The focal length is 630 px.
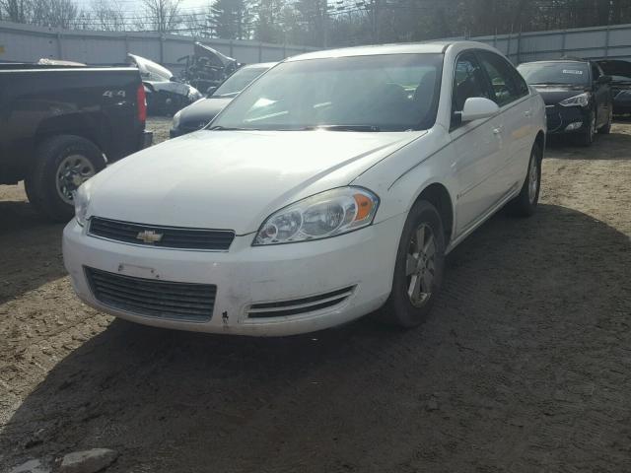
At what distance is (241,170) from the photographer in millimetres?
3324

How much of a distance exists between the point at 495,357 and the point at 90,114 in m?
5.02

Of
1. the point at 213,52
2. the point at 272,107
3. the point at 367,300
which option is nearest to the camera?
the point at 367,300

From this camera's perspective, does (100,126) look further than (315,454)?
Yes

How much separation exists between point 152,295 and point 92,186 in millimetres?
901

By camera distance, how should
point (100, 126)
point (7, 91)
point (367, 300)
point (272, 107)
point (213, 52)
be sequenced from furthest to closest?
point (213, 52)
point (100, 126)
point (7, 91)
point (272, 107)
point (367, 300)

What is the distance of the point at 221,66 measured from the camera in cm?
2291

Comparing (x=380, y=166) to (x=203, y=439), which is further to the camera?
(x=380, y=166)

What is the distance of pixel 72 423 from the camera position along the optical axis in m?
2.76

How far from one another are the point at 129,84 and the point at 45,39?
1942 centimetres

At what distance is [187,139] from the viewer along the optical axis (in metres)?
4.32

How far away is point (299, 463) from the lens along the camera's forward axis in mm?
2439

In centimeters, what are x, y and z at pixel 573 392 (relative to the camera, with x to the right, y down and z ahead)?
(120, 73, 291)

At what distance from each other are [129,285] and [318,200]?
103 centimetres

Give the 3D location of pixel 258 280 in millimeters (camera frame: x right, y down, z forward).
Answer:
(-258, 199, 2842)

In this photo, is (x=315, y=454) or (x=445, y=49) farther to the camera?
(x=445, y=49)

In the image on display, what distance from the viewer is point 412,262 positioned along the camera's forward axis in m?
3.54

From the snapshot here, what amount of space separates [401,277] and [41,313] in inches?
92.7

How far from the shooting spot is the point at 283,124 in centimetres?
432

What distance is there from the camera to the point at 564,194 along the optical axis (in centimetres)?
731

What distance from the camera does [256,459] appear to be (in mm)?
2477

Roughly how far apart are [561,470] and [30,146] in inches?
214

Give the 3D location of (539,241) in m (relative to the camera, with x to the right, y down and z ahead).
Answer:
(1.94, 0.05, 5.41)
